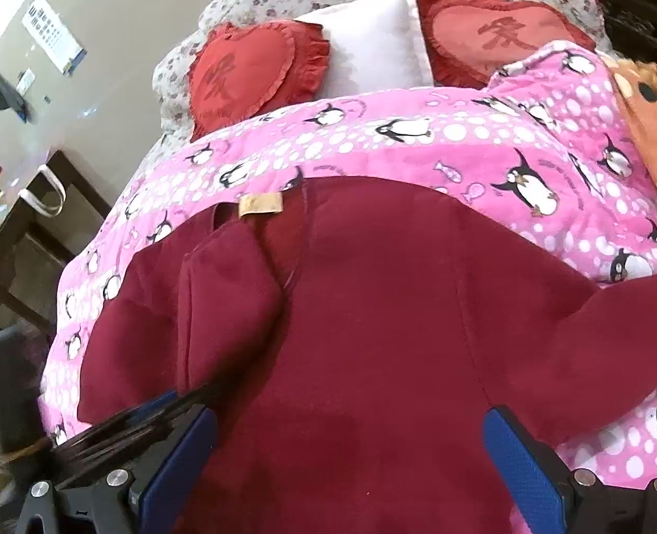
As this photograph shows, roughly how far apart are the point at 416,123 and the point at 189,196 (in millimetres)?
264

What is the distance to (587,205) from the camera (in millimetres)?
186

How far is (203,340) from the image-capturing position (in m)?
0.196

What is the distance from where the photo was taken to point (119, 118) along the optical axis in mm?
1158

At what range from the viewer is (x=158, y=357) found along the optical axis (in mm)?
238

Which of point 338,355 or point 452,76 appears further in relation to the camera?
point 452,76

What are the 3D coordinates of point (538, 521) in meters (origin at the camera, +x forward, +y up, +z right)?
(0.051, -0.064, 0.055)

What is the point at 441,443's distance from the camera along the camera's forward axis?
0.471 ft

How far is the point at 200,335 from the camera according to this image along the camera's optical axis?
19.9 centimetres

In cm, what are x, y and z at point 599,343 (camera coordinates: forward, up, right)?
(12.2, -3.4, 14.3)

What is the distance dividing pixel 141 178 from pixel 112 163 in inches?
40.94

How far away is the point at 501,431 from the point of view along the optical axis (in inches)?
3.41

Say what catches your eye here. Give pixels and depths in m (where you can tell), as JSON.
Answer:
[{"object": "pink penguin blanket", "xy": [500, 156], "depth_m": 0.220}, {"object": "white pillow", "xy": [374, 41], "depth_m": 0.558}, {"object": "white bag", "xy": [54, 211]}]

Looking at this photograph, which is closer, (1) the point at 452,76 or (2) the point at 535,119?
(2) the point at 535,119

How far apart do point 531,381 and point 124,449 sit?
8.37 inches

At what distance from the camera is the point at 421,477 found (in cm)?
14.2

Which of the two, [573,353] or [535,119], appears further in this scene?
[535,119]

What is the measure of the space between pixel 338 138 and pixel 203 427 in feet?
0.888
